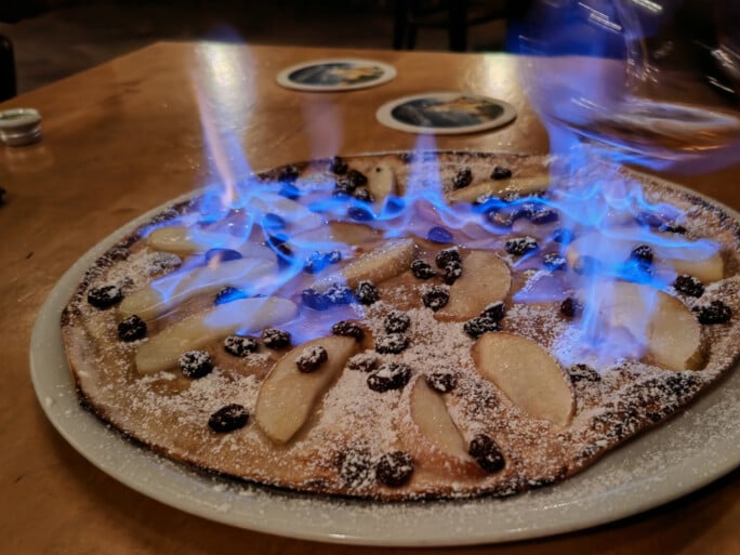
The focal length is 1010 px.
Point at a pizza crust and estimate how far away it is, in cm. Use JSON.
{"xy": [435, 347], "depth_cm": 43.5}
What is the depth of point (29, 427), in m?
0.412
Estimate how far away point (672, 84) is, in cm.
38.7
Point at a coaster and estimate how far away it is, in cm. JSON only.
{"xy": [445, 113], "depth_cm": 73.6}
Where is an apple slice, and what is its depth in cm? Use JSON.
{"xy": [211, 330], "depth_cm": 44.8}
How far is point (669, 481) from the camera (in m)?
0.349
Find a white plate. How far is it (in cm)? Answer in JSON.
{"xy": [490, 520], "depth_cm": 34.0}
